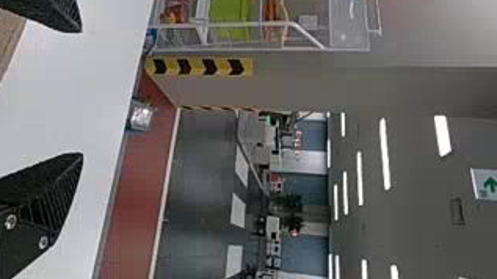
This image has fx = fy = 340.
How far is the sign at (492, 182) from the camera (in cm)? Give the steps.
True size ≈ 22.1 cm
Opposite edges: (491, 199), (493, 169)
Size in pixels = √((493 − 491)² + (199 − 169)²) = 30 px
Depth = focal length × true size ÷ size in pixels = 340 × 22.1 ÷ 30 = 250.5 cm
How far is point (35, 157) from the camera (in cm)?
39.5
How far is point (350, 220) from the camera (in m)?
9.070
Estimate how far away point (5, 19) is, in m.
0.341
